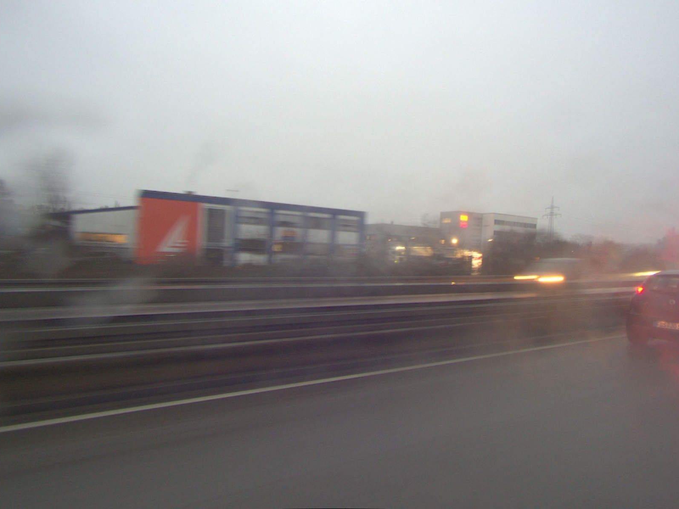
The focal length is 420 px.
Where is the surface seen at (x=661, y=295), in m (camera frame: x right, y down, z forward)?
(4.84, 0.60, 6.31)

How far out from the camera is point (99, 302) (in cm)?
512

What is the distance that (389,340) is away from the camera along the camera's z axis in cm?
713

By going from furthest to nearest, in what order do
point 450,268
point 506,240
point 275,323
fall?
point 506,240, point 450,268, point 275,323

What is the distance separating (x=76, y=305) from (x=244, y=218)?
4183 cm

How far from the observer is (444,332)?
310 inches

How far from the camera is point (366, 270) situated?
2306cm

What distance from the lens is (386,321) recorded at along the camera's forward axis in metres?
7.09

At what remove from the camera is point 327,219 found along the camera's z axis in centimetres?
5036

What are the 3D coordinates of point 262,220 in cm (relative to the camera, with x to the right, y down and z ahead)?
(-856, -363, 4659)

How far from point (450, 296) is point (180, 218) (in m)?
38.6

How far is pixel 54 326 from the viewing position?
188 inches

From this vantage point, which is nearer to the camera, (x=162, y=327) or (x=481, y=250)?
(x=162, y=327)

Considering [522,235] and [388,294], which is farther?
[522,235]

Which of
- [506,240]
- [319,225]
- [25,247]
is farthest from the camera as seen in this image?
[319,225]

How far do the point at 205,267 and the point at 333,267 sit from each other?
21.7 feet

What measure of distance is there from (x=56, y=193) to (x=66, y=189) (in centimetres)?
101

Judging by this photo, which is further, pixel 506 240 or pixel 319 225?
pixel 319 225

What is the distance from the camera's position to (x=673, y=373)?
19.3 feet

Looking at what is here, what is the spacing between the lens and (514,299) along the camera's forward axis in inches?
359

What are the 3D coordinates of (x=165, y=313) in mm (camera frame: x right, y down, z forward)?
(-2485, 812, 5954)

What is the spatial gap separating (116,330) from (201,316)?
3.79 feet

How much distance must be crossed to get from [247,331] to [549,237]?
34668mm
